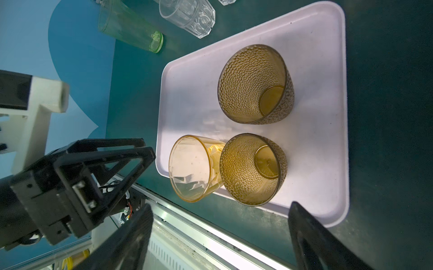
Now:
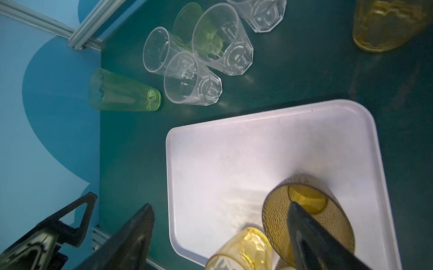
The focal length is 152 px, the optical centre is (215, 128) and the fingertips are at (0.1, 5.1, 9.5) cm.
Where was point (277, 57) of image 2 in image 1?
out of view
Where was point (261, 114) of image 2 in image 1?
[245, 33]
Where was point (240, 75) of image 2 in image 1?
[232, 4]
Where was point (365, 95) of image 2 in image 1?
out of view
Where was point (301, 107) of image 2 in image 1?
[280, 17]
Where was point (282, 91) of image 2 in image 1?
[267, 10]
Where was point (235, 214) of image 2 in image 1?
[212, 133]
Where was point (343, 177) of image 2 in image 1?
[309, 82]
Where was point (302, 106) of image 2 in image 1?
[282, 16]
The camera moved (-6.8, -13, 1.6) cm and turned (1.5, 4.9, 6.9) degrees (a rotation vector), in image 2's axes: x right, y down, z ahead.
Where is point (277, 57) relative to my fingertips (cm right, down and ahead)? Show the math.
In image 1: out of view, so can't triangulate
Estimated depth ≈ 25.9 cm
Right of the camera ≈ 10.5 cm
Down from the camera ≈ -11.4 cm
Offset = (right, down, depth) - fingertips = (10.5, -11.4, 25.9) - (0.1, 5.1, 9.5) = (10.4, -16.5, 16.4) cm
Between the fingers? no
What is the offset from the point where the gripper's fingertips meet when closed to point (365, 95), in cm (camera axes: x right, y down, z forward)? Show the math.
In image 1: out of view, so can't triangulate
Estimated depth ≈ 19.8 cm
Right of the camera ≈ 19.5 cm
Down from the camera ≈ -4.0 cm
Offset = (right, down, depth) - fingertips = (19.5, -4.0, 19.8) - (0.1, 5.1, 9.5) = (19.4, -9.1, 10.3) cm
Between the fingers? no
